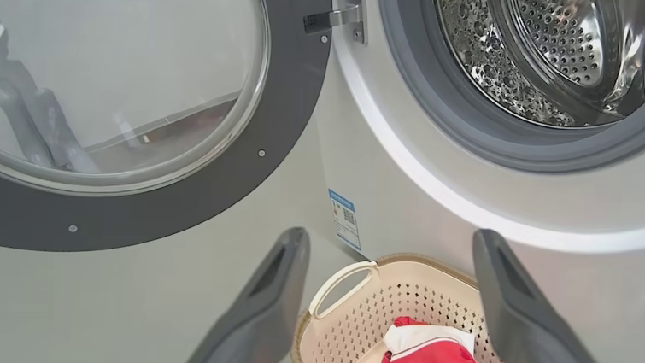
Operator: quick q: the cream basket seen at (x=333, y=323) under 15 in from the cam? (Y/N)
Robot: N
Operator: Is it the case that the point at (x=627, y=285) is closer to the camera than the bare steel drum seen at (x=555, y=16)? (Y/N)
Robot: Y
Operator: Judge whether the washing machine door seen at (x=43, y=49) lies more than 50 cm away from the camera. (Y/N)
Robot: N
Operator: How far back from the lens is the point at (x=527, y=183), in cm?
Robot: about 38.5 cm
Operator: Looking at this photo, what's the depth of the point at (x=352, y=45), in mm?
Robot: about 491 mm
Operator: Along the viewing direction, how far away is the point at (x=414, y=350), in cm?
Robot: about 44.7 cm
